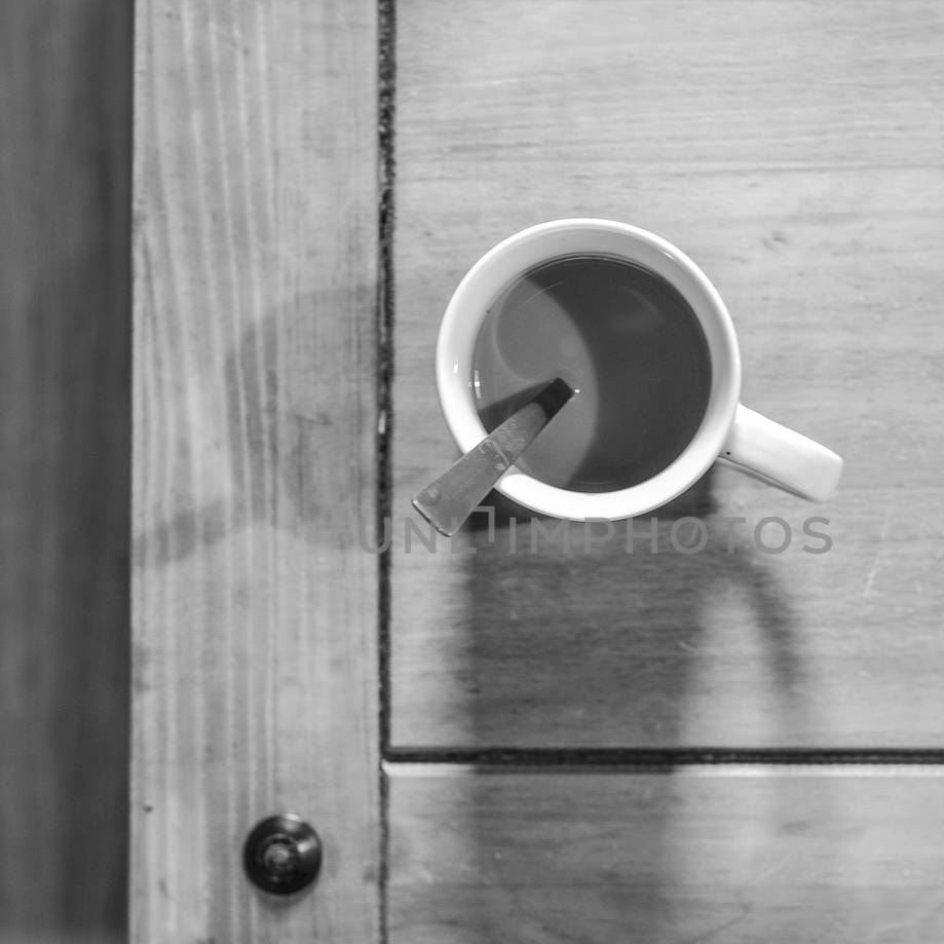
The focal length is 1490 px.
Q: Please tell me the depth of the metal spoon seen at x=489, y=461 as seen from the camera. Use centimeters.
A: 40.2 centimeters
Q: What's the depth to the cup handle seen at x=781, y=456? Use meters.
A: 0.416 meters
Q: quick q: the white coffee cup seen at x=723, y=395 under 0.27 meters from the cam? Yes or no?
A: No
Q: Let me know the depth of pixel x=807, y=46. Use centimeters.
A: 45.8 centimeters
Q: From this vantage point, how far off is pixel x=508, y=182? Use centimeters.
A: 46.0 centimeters
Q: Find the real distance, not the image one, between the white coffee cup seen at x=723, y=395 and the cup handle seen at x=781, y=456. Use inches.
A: 0.9 inches
